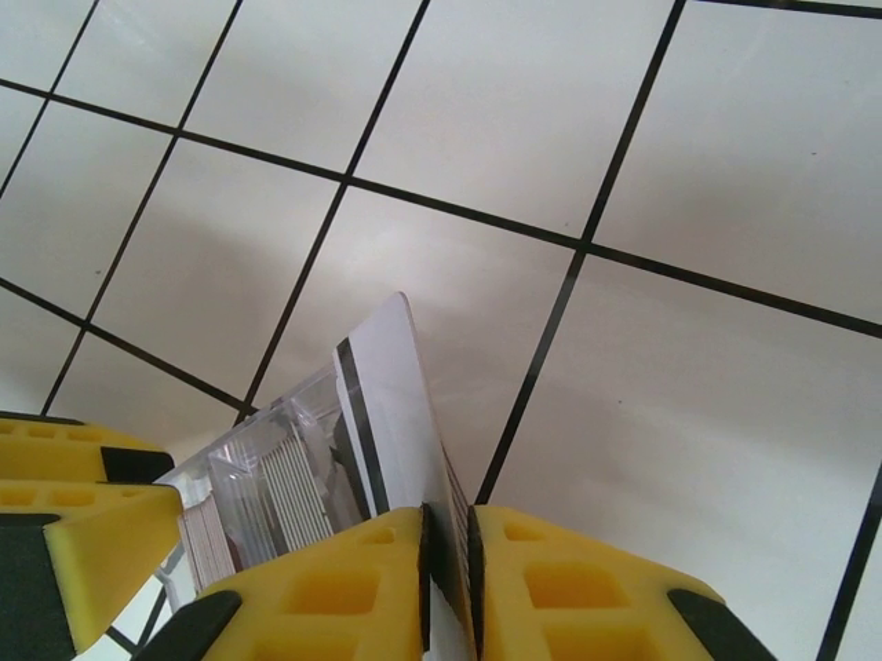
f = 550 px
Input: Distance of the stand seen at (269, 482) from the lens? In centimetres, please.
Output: 14.6
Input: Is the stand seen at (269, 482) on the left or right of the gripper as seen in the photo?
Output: left
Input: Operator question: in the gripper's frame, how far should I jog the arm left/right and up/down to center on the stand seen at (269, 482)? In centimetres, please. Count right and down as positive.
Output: (-4.8, 2.8)
